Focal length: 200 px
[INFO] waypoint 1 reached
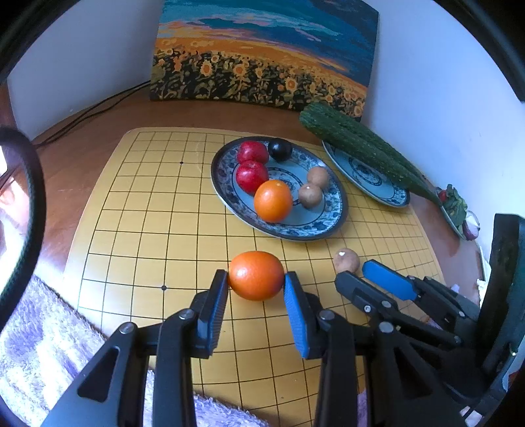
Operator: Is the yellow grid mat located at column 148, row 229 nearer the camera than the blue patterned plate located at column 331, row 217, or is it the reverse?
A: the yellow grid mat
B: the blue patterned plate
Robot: A
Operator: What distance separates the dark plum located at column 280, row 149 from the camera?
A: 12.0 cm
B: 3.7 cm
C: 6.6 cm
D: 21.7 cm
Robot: D
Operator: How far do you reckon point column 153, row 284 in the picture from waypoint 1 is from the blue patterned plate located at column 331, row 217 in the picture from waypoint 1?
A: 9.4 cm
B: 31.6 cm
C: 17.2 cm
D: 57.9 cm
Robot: C
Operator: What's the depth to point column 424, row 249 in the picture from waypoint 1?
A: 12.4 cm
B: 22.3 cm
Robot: B
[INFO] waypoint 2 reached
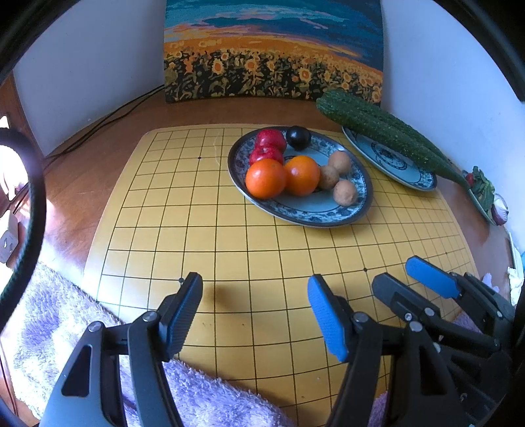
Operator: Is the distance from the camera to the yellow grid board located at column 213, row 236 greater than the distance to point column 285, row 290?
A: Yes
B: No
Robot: A
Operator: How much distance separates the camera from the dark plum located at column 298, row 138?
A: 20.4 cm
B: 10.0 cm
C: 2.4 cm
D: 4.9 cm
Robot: A
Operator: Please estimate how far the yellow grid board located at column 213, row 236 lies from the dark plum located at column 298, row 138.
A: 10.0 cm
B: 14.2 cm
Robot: B
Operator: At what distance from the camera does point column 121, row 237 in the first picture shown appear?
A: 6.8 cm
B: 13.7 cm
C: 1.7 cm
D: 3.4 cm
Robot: B
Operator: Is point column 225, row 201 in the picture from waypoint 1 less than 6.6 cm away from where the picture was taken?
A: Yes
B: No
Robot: B
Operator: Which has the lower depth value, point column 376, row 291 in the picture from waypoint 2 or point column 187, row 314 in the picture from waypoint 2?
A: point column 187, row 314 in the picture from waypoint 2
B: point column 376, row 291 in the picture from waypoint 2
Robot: A
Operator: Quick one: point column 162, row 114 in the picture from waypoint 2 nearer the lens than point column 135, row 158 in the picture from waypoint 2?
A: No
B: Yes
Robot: A
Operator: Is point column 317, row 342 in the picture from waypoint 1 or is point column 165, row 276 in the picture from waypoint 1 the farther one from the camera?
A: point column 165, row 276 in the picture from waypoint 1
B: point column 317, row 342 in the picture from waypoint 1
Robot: A
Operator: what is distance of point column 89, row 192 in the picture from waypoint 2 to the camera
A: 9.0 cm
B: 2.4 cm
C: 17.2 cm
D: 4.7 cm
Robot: C
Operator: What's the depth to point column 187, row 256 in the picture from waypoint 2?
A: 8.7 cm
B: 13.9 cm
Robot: B
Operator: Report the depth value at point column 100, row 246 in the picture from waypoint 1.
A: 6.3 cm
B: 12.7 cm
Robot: B
